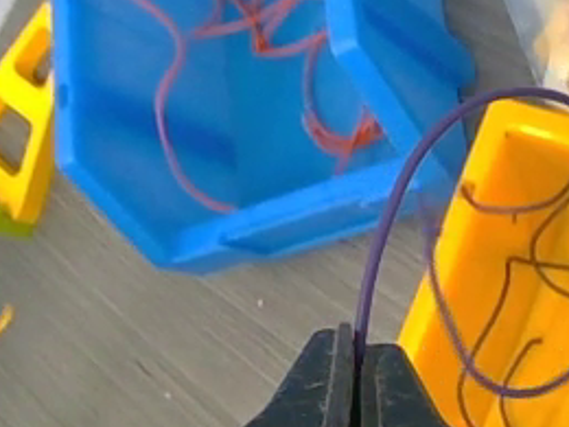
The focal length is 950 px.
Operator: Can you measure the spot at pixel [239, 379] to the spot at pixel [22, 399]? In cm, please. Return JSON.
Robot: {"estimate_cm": 15.9}
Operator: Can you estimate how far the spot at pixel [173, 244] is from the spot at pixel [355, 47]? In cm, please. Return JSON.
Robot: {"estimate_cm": 14.8}
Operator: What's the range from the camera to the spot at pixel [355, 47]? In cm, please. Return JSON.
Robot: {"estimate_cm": 32.9}
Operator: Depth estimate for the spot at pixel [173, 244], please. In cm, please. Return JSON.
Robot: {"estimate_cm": 43.5}
